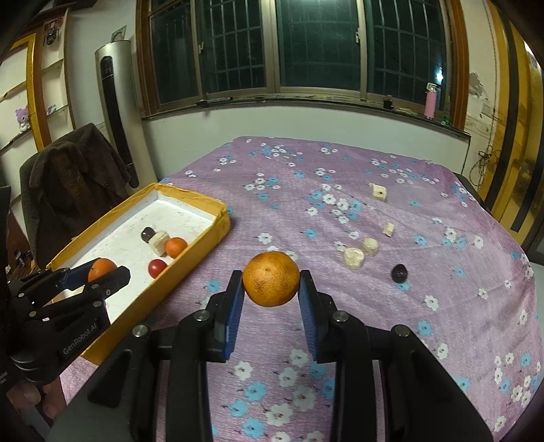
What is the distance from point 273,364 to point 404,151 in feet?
4.309

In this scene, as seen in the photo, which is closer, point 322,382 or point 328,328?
point 328,328

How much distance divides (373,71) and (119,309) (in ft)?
5.035

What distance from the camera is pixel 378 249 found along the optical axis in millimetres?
272

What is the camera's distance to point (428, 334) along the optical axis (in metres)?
0.161

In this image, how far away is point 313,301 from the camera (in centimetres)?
8.3

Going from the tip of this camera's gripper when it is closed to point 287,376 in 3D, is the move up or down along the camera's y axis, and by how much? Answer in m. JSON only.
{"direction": "down", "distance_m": 0.105}

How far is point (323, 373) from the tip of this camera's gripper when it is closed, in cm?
11.6

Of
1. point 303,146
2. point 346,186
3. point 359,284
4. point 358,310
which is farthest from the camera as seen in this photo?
point 303,146

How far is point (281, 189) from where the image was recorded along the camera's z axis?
41.7 centimetres

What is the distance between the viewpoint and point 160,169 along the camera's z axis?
191.5cm

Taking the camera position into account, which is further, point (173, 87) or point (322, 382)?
point (173, 87)

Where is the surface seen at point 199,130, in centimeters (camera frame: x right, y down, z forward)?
(-55.2, -74.2, 148.0)

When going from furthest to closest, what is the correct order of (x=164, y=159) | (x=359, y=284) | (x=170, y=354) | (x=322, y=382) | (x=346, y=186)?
(x=164, y=159)
(x=346, y=186)
(x=359, y=284)
(x=322, y=382)
(x=170, y=354)

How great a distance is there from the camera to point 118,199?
0.894 m

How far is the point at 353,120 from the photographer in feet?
3.463

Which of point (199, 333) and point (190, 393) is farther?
point (199, 333)

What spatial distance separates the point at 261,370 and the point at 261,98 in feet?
4.571

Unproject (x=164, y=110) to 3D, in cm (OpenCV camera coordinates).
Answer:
(-96.2, -104.4, 154.4)

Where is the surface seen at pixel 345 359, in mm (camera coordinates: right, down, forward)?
(23, 41, 51)

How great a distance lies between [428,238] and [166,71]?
217.7 centimetres

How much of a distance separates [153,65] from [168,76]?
0.218m

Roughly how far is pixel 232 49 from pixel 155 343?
1.798m

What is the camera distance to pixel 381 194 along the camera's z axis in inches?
13.80

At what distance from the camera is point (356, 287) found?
230mm

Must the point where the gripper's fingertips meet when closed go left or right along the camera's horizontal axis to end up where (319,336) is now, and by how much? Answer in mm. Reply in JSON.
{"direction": "right", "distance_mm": 17}

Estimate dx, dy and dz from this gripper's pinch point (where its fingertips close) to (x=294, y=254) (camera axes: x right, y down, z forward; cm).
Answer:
(3.2, 0.3, 14.8)
